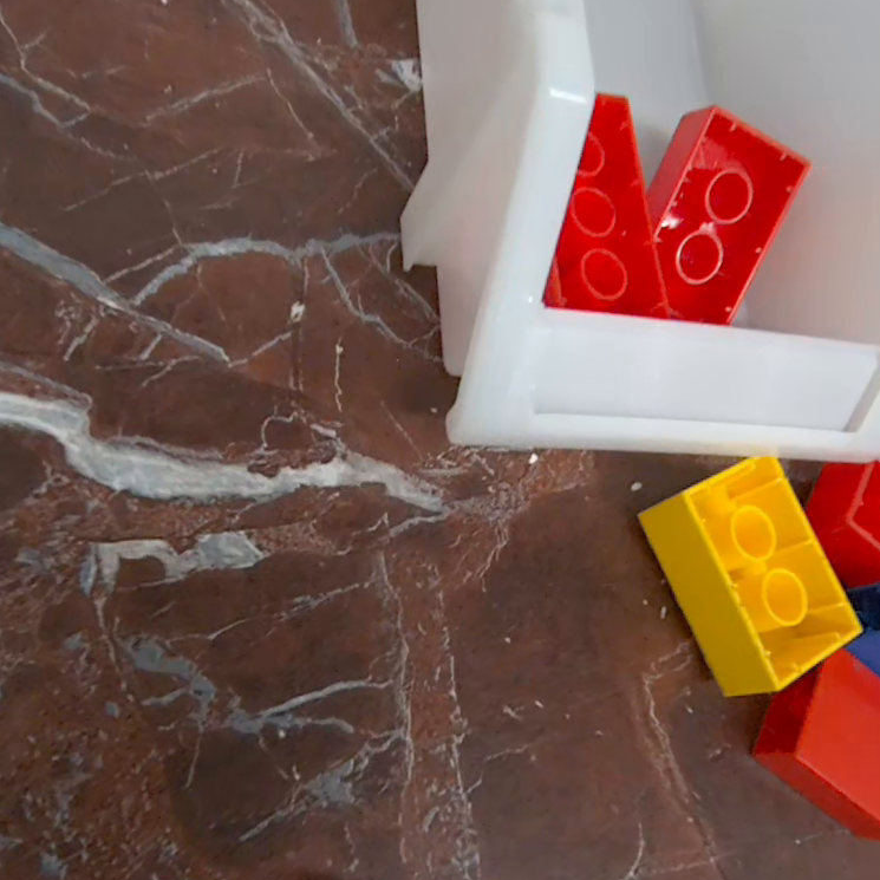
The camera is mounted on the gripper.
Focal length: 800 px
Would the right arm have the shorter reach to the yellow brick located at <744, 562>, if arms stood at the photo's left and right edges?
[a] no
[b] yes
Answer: [b] yes
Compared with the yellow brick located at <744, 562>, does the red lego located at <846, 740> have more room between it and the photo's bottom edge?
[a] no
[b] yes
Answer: [a] no
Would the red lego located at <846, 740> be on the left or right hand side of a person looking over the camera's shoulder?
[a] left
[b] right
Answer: [b] right
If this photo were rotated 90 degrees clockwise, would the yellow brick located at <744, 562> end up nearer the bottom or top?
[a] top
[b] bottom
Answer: [b] bottom
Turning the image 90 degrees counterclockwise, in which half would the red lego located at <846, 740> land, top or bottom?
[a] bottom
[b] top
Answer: [b] top
